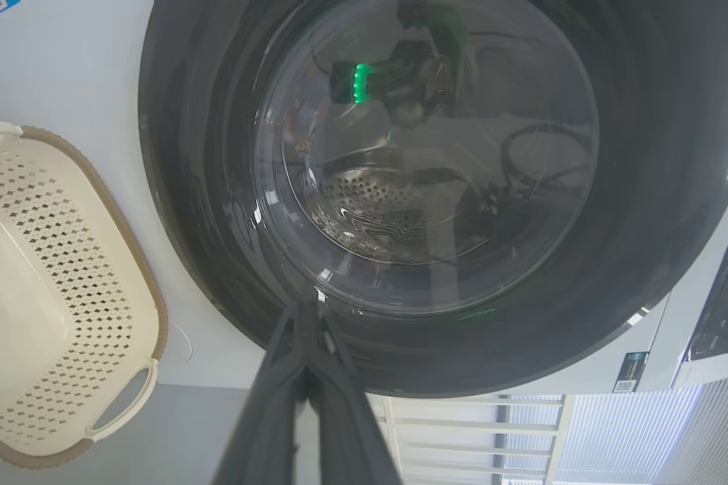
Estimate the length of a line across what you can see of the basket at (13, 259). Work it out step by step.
True size ~ 28.6 cm
Edges: (13, 126), (13, 463)
Apparent size = 463 - 126 = 337 px
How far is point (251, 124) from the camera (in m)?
0.30
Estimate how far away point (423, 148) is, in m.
0.30
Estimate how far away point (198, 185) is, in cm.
32.0
